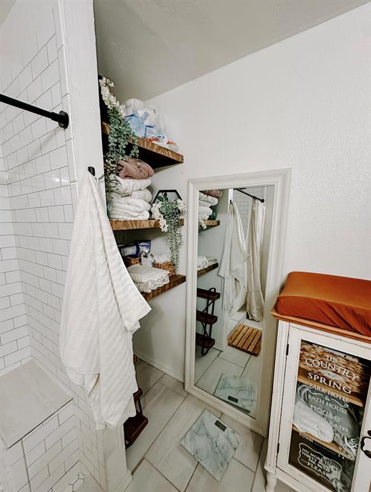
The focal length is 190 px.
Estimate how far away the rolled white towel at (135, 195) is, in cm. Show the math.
Endpoints: (112, 193), (152, 199)
Physical span ≈ 23.0 cm
Span in pixels = √((152 − 112)² + (199 − 193)²) = 40 px
Depth = focal length × physical span ÷ span in pixels = 190 × 23.0 ÷ 40 = 109.2 cm
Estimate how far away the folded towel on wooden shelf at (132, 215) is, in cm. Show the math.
Endpoints: (110, 214), (149, 216)
Physical span ≈ 21.4 cm
Span in pixels = √((149 − 110)² + (216 − 214)²) = 39 px
Depth = focal length × physical span ÷ span in pixels = 190 × 21.4 ÷ 39 = 104.3 cm
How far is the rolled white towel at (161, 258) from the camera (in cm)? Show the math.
Endpoints: (153, 259), (170, 257)
Physical span ≈ 12.7 cm
Span in pixels = √((170 − 153)² + (259 − 257)²) = 17 px
Depth = focal length × physical span ÷ span in pixels = 190 × 12.7 ÷ 17 = 141.9 cm
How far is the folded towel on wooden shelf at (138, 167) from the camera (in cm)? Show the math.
Endpoints: (117, 168), (154, 171)
Physical span ≈ 20.1 cm
Span in pixels = √((154 − 117)² + (171 − 168)²) = 37 px
Depth = focal length × physical span ÷ span in pixels = 190 × 20.1 ÷ 37 = 103.2 cm
